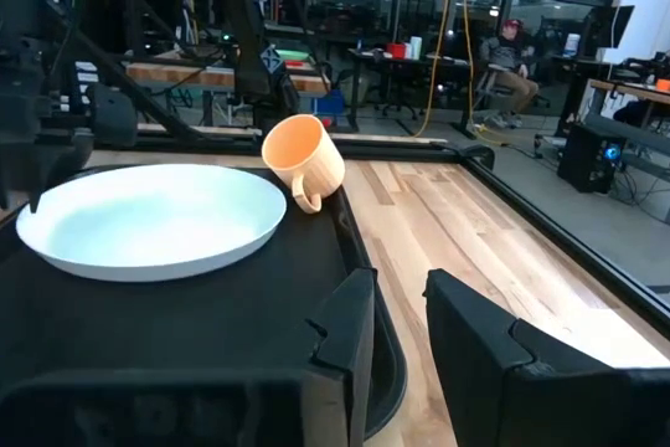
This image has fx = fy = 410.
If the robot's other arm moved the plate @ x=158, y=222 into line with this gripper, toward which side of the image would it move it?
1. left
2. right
2
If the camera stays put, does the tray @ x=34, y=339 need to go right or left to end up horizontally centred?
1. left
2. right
2
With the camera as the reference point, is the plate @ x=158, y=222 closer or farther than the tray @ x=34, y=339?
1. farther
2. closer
1
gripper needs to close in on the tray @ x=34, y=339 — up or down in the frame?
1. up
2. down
2
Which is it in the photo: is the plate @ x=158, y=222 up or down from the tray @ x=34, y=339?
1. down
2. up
2
